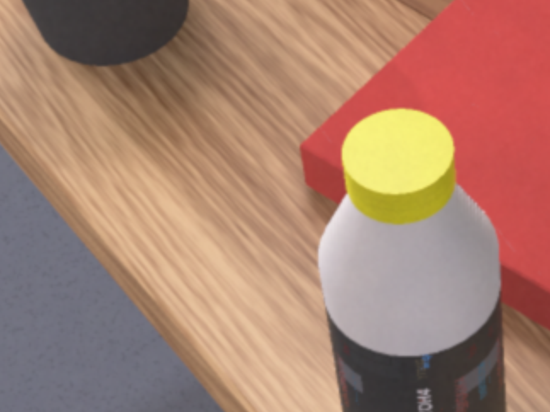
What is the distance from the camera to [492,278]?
1.841 ft

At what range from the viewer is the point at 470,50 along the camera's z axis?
0.723 metres

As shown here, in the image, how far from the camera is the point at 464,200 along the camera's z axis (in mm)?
554

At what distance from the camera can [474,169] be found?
687 millimetres

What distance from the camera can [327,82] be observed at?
75.4 centimetres

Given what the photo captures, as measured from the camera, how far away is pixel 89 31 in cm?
75.3

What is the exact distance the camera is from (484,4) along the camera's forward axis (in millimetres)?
737

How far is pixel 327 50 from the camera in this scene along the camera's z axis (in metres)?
0.765

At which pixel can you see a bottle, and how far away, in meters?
(414, 319), 0.552 meters
